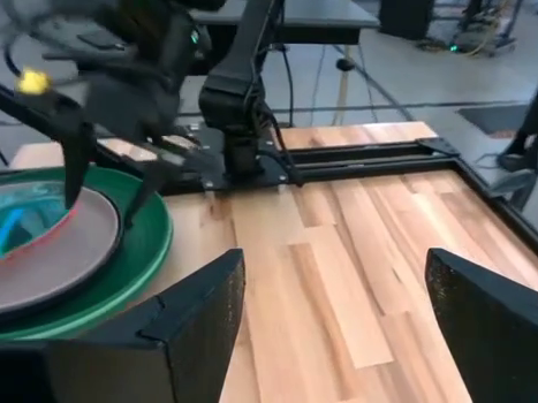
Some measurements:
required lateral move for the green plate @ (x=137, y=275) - left
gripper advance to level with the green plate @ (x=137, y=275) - 22.9 centimetres
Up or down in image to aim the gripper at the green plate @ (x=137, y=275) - down
